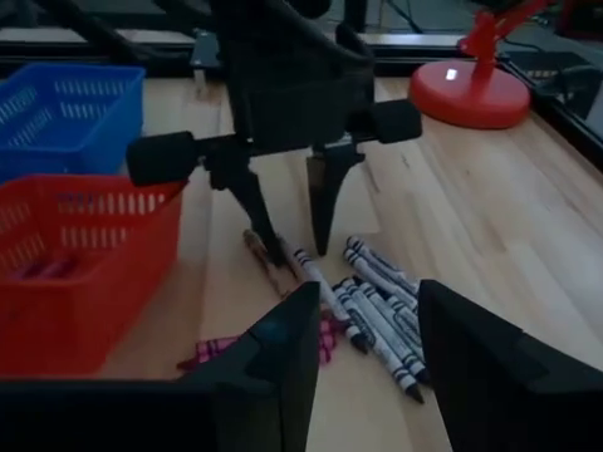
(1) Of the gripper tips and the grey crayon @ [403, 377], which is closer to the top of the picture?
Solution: The gripper tips are closer to the top edge than the grey crayon @ [403, 377].
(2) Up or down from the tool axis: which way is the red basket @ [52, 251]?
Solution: In gripper coordinates, the vertical direction toward the red basket @ [52, 251] is down.
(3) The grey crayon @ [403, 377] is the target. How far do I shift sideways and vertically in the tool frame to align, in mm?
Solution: The gripper should go 30 millimetres to the right and 104 millimetres down.
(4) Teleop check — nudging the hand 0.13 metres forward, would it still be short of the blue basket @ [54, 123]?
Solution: Yep.
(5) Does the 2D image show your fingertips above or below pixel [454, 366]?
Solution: In the 2D image, the fingertips are above pixel [454, 366].
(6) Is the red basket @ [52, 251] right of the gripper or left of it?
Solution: Left!
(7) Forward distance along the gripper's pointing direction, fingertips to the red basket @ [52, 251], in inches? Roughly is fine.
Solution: Close to 6 inches.
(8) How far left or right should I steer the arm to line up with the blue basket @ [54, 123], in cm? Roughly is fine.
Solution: About 29 centimetres to the left, I think.
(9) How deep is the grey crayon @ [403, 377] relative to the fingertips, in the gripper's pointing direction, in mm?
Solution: Approx. 90 millimetres.
